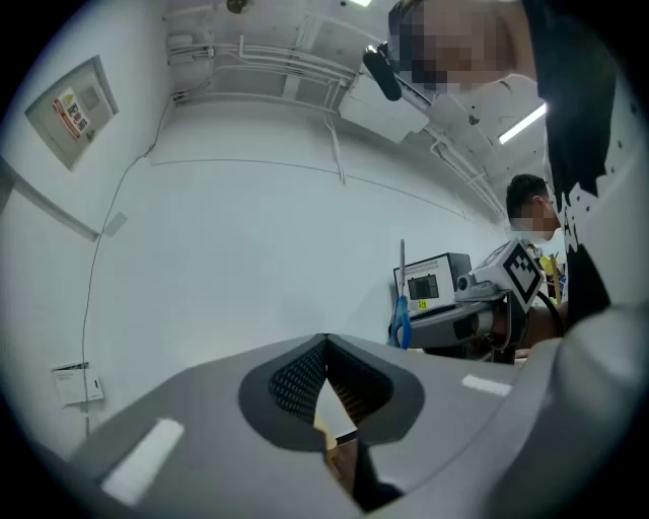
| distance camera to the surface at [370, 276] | 106.9 cm. |
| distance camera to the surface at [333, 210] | 113.5 cm. |
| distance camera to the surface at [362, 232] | 116.4 cm. |
